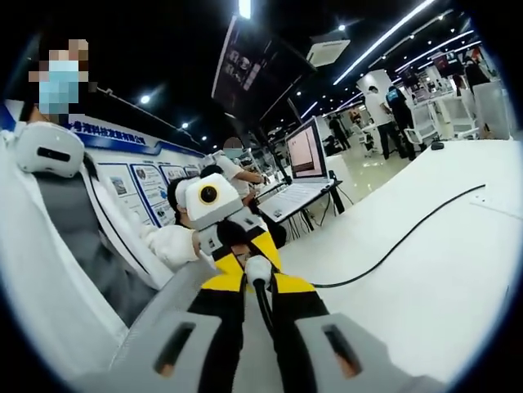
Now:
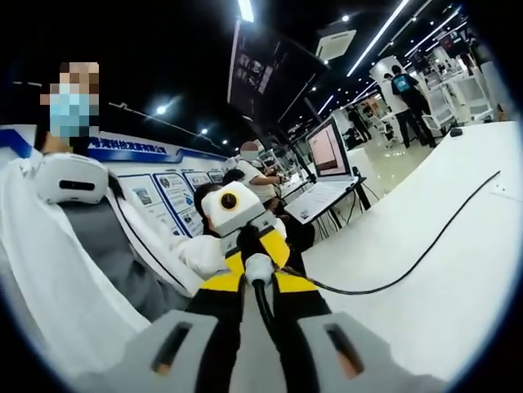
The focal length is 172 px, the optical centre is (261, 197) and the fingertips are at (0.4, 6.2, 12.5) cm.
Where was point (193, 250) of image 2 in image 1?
[162, 240]
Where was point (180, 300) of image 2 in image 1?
[146, 291]
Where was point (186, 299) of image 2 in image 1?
[153, 290]
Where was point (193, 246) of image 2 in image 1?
[162, 236]
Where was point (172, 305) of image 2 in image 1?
[141, 294]
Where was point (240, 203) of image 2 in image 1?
[220, 197]
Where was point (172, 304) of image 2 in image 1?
[138, 294]
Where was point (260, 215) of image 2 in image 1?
[238, 211]
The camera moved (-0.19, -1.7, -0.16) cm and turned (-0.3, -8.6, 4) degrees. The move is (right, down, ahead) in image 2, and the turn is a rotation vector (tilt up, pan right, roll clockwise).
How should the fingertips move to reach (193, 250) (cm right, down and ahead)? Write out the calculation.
Same point in image 1: (162, 240)
Lens distortion: too large to triangulate
Estimated depth ~ 32.6 cm
Right of the camera ~ -14.1 cm
Down from the camera ~ 11.1 cm
Offset = (right, down, depth) - fingertips = (-14.1, 11.1, 32.6) - (0.4, 6.2, 12.5) = (-14.5, 4.9, 20.1) cm
Would the fingertips close on that exact spot? no
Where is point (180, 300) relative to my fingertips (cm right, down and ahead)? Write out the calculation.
Same point in image 1: (146, 291)
Lens distortion: too large to triangulate
Estimated depth ~ 23.5 cm
Right of the camera ~ -14.0 cm
Down from the camera ~ 17.8 cm
Offset = (right, down, depth) - fingertips = (-14.0, 17.8, 23.5) - (0.4, 6.2, 12.5) = (-14.4, 11.6, 11.0) cm
Would the fingertips close on that exact spot? no
